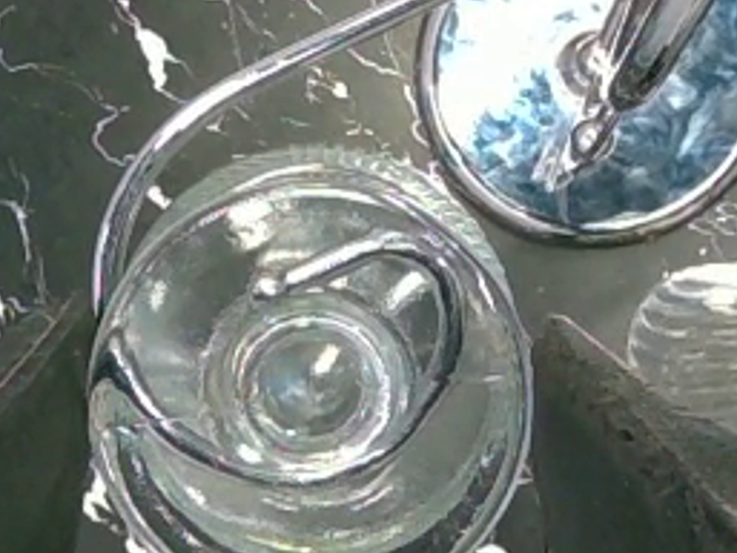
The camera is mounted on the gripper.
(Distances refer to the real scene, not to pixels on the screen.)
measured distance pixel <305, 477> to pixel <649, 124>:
341 mm.
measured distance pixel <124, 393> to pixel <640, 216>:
343 mm.
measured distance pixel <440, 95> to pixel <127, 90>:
140 mm.
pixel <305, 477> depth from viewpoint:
142 mm.
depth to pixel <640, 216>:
453 mm.
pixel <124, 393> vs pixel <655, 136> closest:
Pixel <124, 393>.
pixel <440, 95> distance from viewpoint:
464 mm.
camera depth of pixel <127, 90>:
492 mm.
